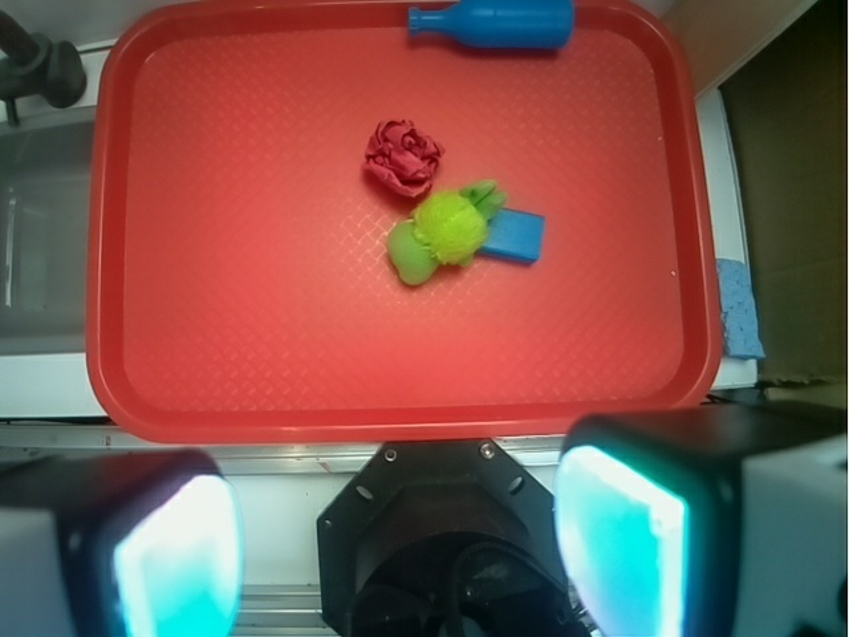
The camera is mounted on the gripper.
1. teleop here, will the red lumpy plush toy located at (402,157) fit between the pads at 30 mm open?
no
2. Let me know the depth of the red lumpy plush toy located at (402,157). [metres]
0.260
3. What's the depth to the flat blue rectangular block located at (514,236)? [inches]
11.1
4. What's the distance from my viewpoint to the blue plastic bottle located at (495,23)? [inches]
11.1
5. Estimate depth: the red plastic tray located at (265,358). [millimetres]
288
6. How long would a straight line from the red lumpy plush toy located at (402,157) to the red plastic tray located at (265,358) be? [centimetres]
15.5
